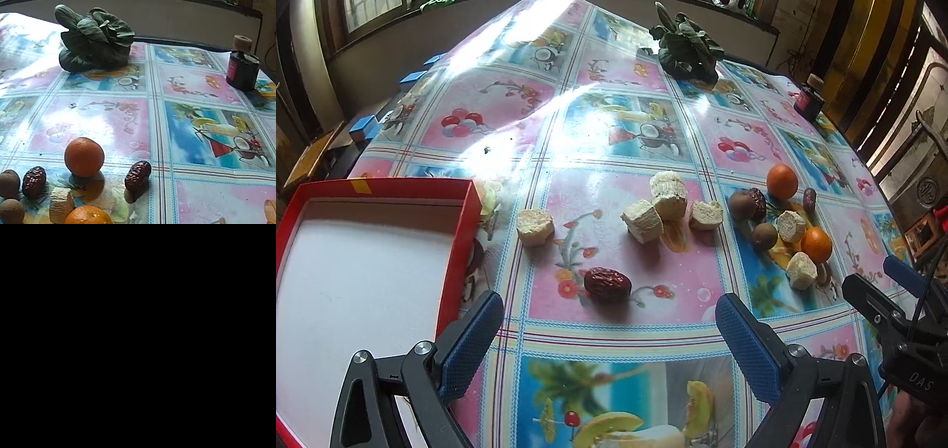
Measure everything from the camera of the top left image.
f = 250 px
Operator: closer to camera: the surface at (172, 201) or the surface at (192, 148)?
Robot: surface at (172, 201)
Operator: What's the distance to the surface at (23, 131) from the camera position, in inches? Round it.
Robot: 10
Operator: What's the additional depth of the surface at (63, 12) compared with the surface at (183, 137), in inches? Round it.
Robot: 6
Operator: Is the surface at (129, 124) nearer the camera than the surface at (207, 161), or is it the reverse?
Robot: surface at (207, 161)
Operator: Estimate the true distance between the surface at (192, 148) and the surface at (129, 124). Answer in inches. Round it.
Robot: 3
Operator: What is the true 3D distance from the surface at (63, 12) to the surface at (207, 161), in inches? Round it.
Robot: 15
Operator: Distance between the surface at (172, 201) and the surface at (183, 137) please
Answer in inches. Round it.
Robot: 4
